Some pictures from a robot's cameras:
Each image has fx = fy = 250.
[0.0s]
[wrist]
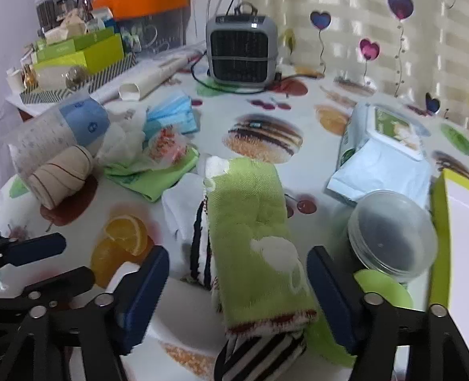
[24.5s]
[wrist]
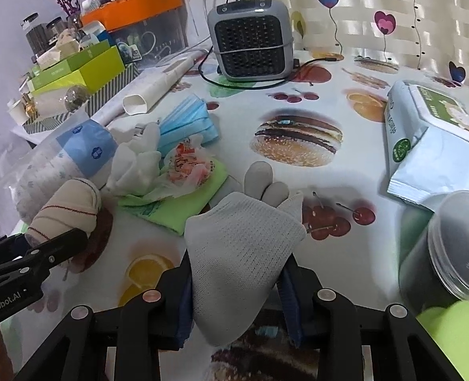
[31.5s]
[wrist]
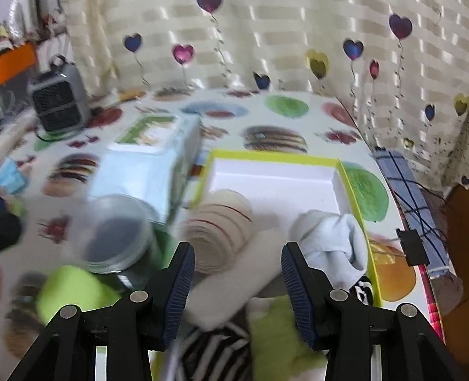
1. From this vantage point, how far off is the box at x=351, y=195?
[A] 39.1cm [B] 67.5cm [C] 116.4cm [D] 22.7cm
[D]
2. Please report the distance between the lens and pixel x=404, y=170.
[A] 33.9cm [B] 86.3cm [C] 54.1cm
[C]
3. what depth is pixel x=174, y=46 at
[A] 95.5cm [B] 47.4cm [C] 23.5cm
[B]
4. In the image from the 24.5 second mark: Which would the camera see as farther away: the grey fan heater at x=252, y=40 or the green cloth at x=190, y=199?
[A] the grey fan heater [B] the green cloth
[A]
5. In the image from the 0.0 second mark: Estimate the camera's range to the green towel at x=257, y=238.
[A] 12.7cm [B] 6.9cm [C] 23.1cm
[A]
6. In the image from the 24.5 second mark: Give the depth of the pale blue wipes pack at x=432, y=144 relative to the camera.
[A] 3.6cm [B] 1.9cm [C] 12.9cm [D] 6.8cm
[C]
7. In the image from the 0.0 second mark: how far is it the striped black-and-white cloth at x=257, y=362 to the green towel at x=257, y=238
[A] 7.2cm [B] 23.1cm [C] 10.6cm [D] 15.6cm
[A]
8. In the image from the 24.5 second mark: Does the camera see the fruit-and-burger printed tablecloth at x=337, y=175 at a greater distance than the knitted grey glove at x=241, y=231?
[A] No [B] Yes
[B]
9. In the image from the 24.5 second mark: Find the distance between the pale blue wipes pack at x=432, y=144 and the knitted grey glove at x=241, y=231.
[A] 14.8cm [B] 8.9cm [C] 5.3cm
[A]
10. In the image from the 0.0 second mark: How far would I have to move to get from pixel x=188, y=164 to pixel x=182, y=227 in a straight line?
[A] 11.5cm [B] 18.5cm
[A]
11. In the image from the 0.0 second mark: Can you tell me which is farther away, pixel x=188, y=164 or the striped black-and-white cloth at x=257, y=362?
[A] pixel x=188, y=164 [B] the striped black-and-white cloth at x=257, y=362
[A]
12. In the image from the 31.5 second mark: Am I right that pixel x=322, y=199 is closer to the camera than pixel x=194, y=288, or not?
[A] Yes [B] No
[B]
